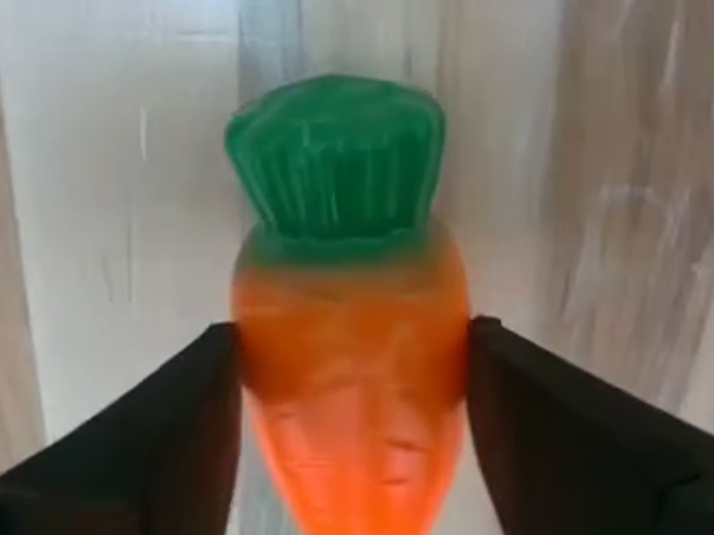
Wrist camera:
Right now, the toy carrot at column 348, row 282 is 1.5 centimetres from the gripper tips.
